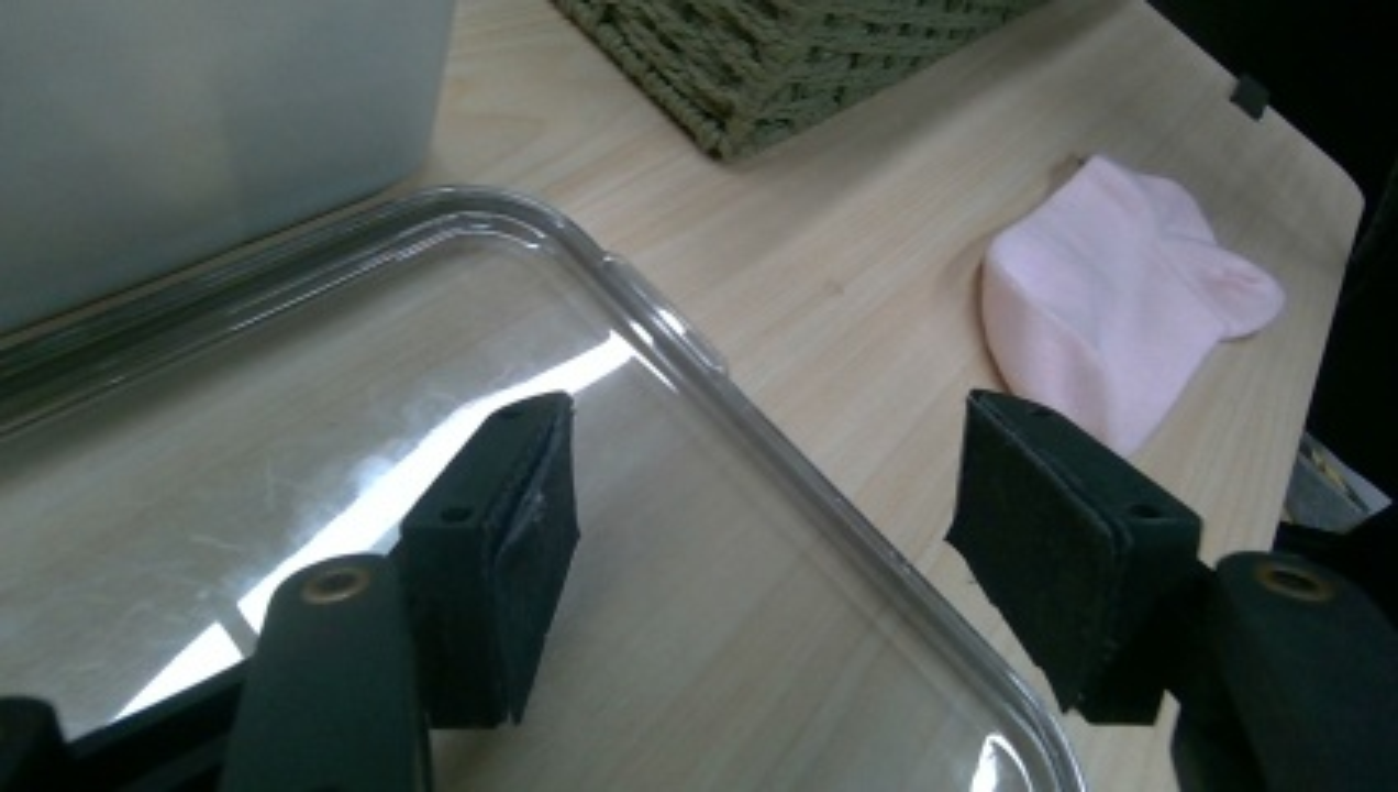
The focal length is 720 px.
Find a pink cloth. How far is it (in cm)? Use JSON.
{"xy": [1119, 292], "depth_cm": 26.2}
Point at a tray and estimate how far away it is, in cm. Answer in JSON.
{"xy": [239, 417], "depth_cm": 12.9}
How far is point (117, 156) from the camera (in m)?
0.107
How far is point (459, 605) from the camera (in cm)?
6.8
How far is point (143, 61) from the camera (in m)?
0.098
